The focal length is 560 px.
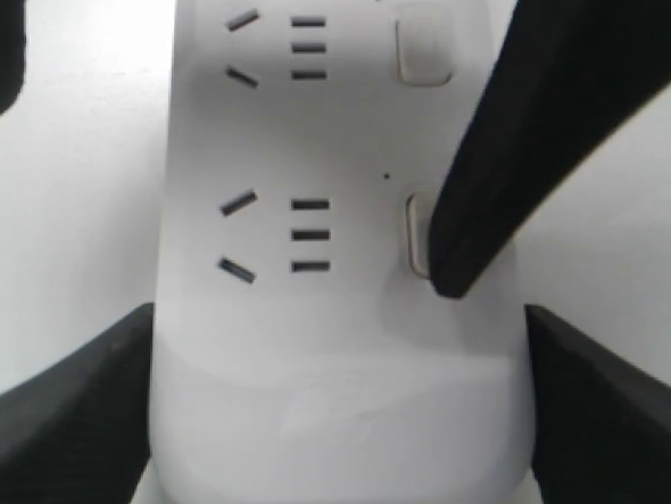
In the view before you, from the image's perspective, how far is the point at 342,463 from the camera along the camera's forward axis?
96mm

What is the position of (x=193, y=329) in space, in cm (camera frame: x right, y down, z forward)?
(-2.5, 1.3, 9.9)

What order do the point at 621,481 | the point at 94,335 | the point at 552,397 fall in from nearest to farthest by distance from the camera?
the point at 621,481
the point at 552,397
the point at 94,335

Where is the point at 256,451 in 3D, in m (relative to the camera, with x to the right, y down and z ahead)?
(-0.013, 0.033, 0.096)

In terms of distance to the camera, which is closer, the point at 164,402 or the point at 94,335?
the point at 164,402

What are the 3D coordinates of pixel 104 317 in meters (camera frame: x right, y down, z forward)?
(-0.055, 0.016, 0.136)

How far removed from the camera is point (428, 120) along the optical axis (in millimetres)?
111

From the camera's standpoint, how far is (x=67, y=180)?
0.14m

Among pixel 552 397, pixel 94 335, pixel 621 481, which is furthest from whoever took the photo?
pixel 94 335

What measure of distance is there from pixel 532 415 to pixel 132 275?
0.10 m

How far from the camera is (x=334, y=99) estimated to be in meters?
0.11

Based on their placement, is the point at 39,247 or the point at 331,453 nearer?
the point at 331,453

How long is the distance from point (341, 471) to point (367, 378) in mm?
15

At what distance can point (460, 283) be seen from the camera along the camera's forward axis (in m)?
0.09

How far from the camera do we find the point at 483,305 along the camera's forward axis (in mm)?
103

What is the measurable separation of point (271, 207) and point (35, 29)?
100 millimetres

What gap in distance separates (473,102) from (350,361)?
0.06 metres

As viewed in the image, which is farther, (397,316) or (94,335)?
(94,335)

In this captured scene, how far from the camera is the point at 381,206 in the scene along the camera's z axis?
106 millimetres

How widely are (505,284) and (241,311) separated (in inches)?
1.91

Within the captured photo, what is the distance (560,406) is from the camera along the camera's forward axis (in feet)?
0.32

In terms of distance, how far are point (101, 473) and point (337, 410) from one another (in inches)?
1.49

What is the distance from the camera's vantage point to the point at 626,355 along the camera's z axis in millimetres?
138
